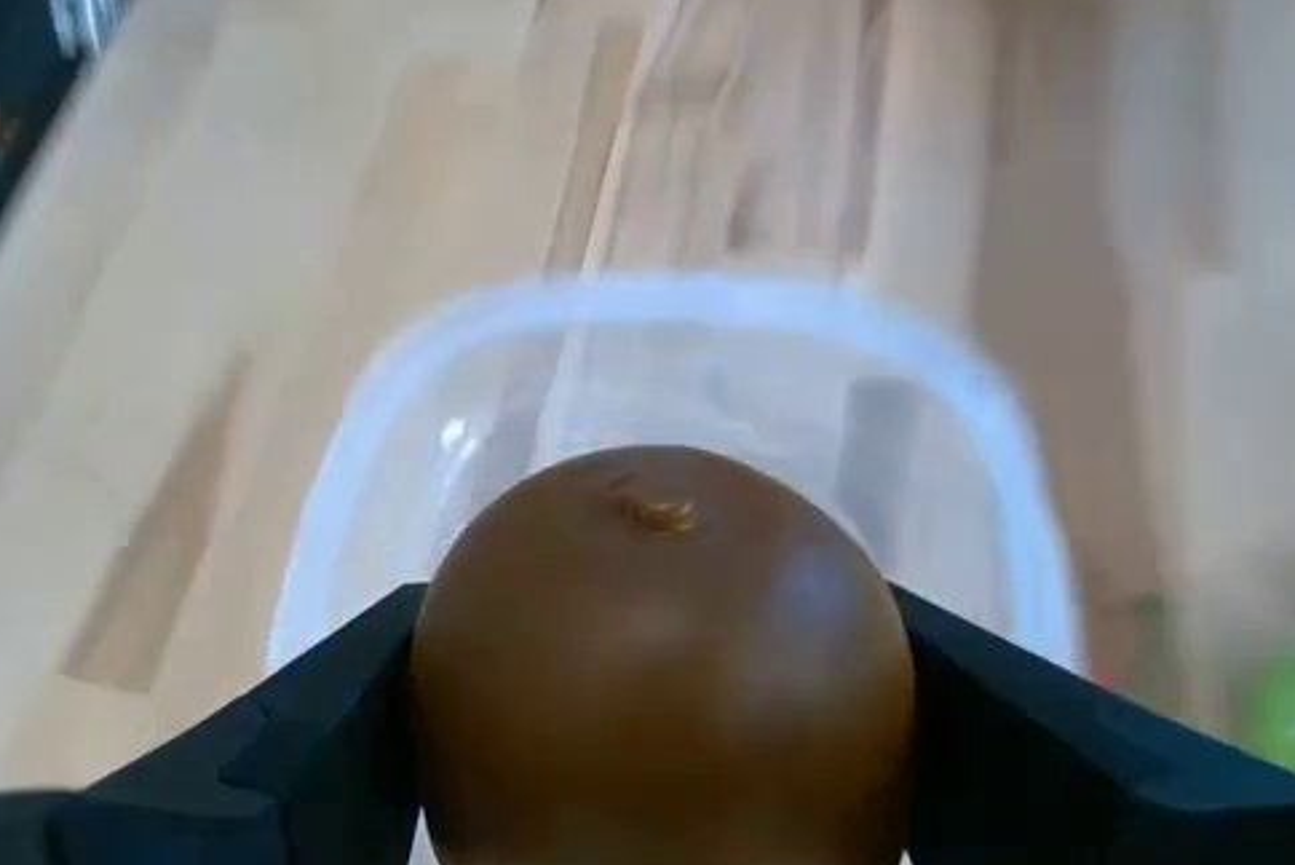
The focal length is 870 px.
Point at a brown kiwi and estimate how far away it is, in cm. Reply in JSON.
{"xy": [667, 662], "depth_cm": 7.1}
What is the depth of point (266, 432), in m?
0.273
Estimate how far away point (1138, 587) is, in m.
0.217
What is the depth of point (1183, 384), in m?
0.234
